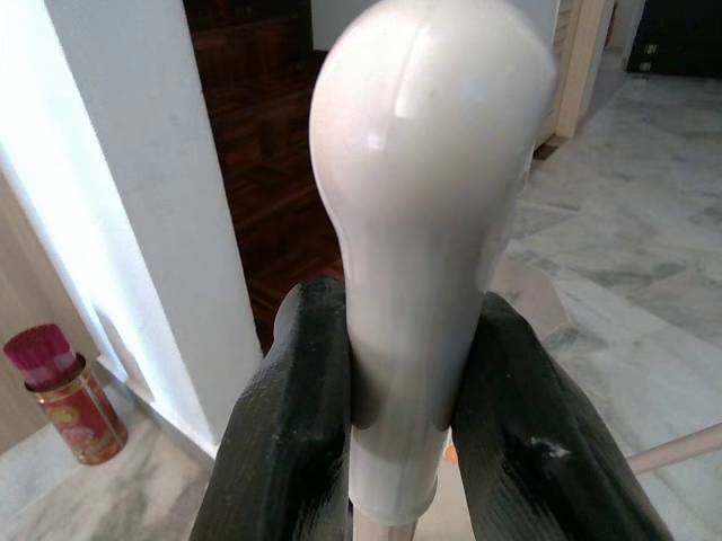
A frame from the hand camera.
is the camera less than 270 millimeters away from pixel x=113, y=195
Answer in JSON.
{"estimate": false}

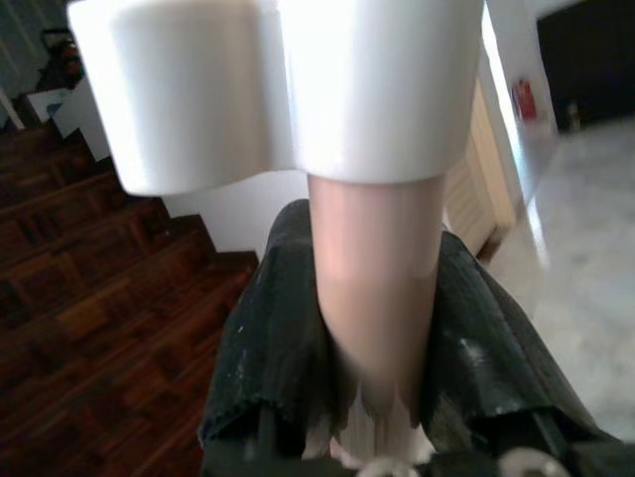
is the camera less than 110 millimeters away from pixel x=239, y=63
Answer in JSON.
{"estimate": true}

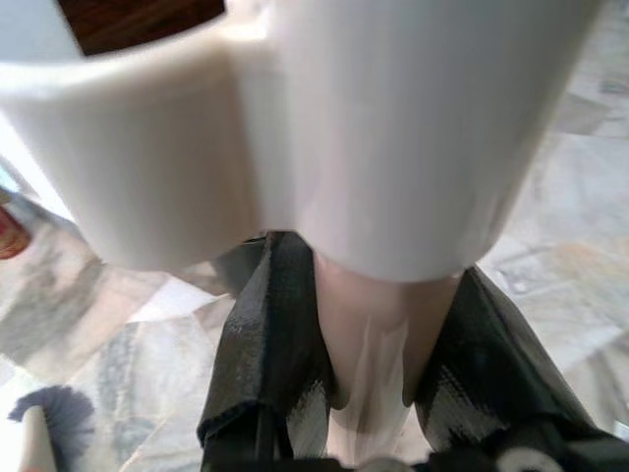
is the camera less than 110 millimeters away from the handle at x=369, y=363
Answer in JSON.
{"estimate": true}

